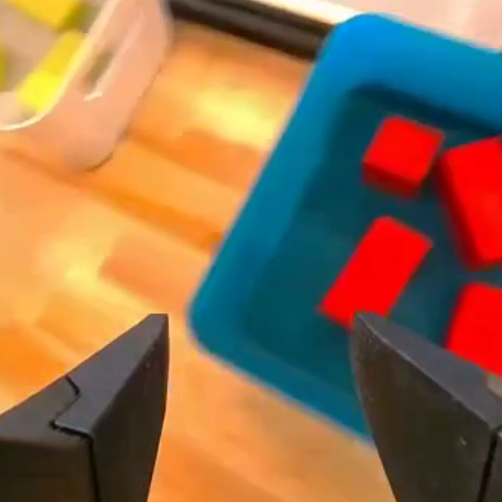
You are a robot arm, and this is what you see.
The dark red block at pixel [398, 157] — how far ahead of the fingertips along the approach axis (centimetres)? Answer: 16.7 cm
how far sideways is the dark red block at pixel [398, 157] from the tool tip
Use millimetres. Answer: 85 mm right
